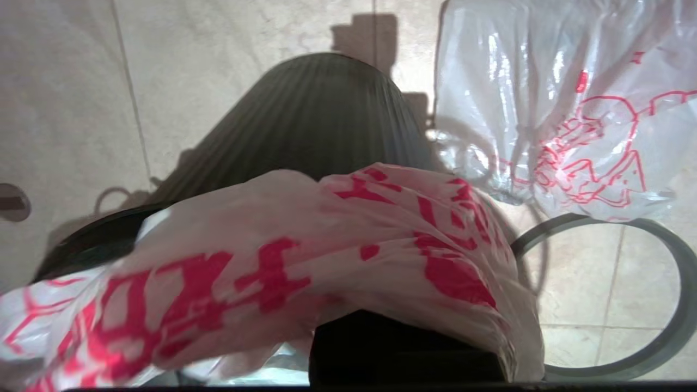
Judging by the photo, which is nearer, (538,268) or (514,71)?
(514,71)

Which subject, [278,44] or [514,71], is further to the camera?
[278,44]

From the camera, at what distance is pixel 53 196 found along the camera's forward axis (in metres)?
0.475

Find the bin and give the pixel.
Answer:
(304, 120)

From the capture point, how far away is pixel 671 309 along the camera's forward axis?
441mm

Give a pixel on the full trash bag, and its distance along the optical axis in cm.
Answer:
(572, 136), 27.5 cm

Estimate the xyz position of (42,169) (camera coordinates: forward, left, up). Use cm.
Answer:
(46.2, 41.2, 3.7)

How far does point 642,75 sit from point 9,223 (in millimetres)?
743

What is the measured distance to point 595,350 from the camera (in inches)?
18.48

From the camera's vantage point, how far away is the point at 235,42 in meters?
0.392

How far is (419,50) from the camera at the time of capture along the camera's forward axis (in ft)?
1.247

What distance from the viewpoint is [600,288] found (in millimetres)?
442

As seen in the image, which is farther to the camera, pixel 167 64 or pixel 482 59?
pixel 167 64

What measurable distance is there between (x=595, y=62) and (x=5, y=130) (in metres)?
0.652

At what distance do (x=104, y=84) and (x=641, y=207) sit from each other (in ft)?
2.007

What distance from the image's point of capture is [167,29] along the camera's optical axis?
0.391 m

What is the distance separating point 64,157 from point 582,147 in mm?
591

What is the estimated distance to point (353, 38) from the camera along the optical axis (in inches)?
15.07

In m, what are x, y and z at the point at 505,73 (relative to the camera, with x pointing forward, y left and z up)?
(0.336, -0.148, 0.119)
